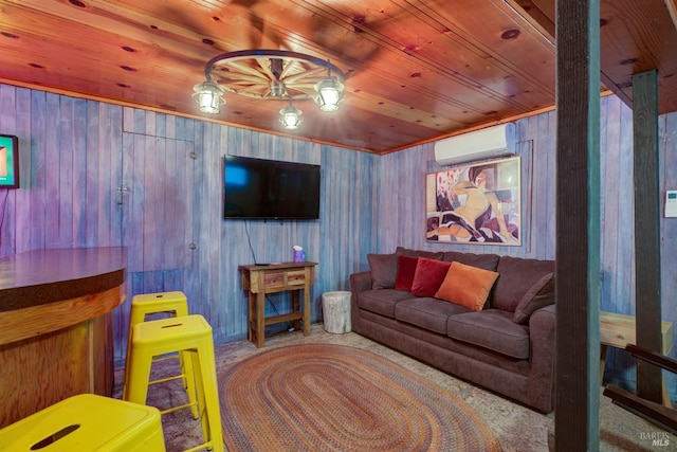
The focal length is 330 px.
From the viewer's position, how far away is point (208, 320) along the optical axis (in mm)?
3391

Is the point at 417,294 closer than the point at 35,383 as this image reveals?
No

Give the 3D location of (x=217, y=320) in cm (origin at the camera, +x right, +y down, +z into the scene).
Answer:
(-127, 99, 343)

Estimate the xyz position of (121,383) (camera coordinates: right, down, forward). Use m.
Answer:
(-1.76, 1.28, 2.64)

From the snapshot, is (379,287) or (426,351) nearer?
(426,351)

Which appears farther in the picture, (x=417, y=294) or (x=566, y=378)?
(x=417, y=294)

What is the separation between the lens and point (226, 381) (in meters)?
2.58

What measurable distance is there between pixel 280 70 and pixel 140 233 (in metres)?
2.04

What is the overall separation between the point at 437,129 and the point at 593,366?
3322mm

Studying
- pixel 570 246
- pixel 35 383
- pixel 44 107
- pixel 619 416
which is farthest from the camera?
pixel 44 107

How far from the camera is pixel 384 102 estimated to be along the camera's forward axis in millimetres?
2859

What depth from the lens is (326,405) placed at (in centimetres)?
222

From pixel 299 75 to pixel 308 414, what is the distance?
7.15 feet

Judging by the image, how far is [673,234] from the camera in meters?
2.34

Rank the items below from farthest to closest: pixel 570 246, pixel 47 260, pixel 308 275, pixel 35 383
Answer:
pixel 308 275, pixel 47 260, pixel 35 383, pixel 570 246

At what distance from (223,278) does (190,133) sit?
1528mm

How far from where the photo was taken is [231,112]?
3.19 m

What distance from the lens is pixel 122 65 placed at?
224cm

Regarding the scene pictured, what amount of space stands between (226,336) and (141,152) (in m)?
2.01

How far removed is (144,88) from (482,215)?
3.34m

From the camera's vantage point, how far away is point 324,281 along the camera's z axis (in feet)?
13.9

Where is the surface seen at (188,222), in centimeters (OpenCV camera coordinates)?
(-150, -3, 328)

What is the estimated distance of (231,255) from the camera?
3.54 metres
